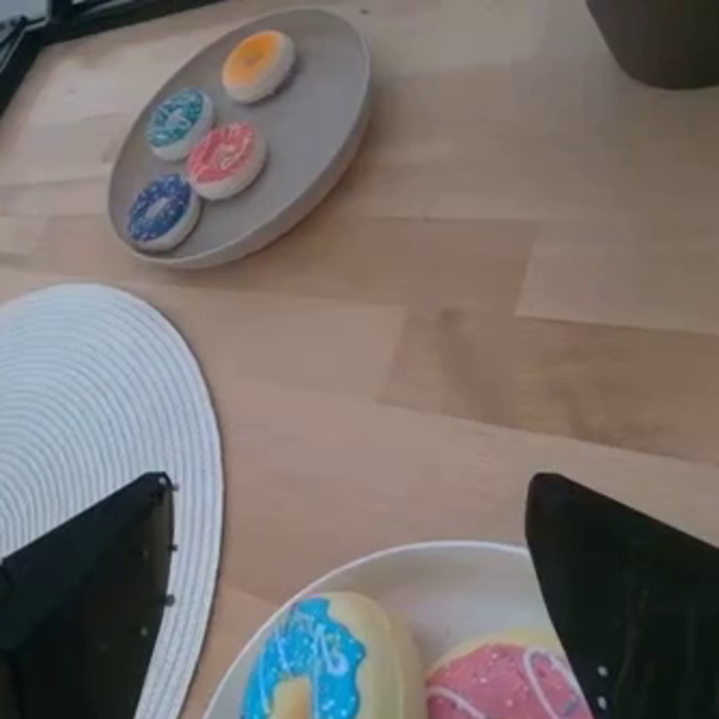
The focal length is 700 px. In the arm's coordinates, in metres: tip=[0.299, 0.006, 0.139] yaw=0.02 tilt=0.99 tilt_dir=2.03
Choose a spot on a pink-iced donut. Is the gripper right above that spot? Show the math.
Pink-iced donut: pixel (506, 702)
Where the gripper would land: (596, 639)
Offset right in the picture ~ -0.020 m
Offset up in the picture ~ -0.020 m
Picture right, in the arm's axes = (cos(yaw), sin(yaw)) = (cos(0.02), sin(0.02)) = (1.000, 0.020)
Picture up, in the arm's axes = (-sin(yaw), cos(yaw)) = (-0.020, 1.000)
Move = offset right * picture right + offset up * picture up = -0.020 * (1.000, 0.020) + (-0.020) * (-0.020, 1.000) = (-0.020, -0.020) m
Target = tip + move = (0.299, 0.006) + (-0.020, -0.020) = (0.279, -0.014) m
Length of the move = sqrt((-0.020)**2 + (-0.020)**2) = 0.028 m
Lined up (within 0.02 m)? 0.028 >= 0.02, so no
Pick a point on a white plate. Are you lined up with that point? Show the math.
White plate: pixel (459, 584)
Where the gripper would land: (596, 639)
Offset right in the picture ~ -0.038 m
Offset up in the picture ~ 0.019 m
Picture right, in the arm's axes = (cos(yaw), sin(yaw)) = (cos(0.02), sin(0.02)) = (1.000, 0.020)
Picture up, in the arm's axes = (-sin(yaw), cos(yaw)) = (-0.020, 1.000)
Move = offset right * picture right + offset up * picture up = -0.038 * (1.000, 0.020) + 0.019 * (-0.020, 1.000) = (-0.038, 0.018) m
Target = tip + move = (0.299, 0.006) + (-0.038, 0.018) = (0.261, 0.024) m
Length of the move = sqrt((-0.038)**2 + 0.018**2) = 0.042 m
Lined up (within 0.02 m)? 0.042 >= 0.02, so no
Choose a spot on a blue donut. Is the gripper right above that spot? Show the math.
Blue donut: pixel (162, 203)
Where the gripper would land: (596, 639)
Offset right in the picture ~ -0.196 m
Offset up in the picture ~ 0.263 m
Picture right, in the arm's axes = (cos(yaw), sin(yaw)) = (cos(0.02), sin(0.02)) = (1.000, 0.020)
Picture up, in the arm's axes = (-sin(yaw), cos(yaw)) = (-0.020, 1.000)
Move = offset right * picture right + offset up * picture up = -0.196 * (1.000, 0.020) + 0.263 * (-0.020, 1.000) = (-0.201, 0.259) m
Target = tip + move = (0.299, 0.006) + (-0.201, 0.259) = (0.098, 0.265) m
Length of the move = sqrt((-0.201)**2 + 0.259**2) = 0.328 m
Lined up (within 0.02 m)? 0.328 >= 0.02, so no
